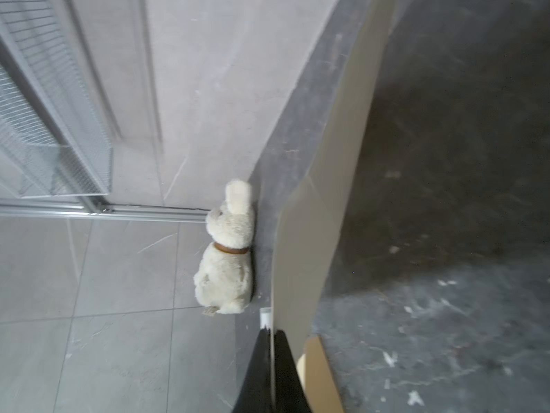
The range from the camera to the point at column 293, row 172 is 34.9 centimeters.
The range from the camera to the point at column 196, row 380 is 67.1 centimeters.
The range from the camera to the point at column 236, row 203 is 47.3 centimeters.
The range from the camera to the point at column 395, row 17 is 18.3 centimeters.
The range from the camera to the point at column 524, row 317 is 10.6 centimeters.
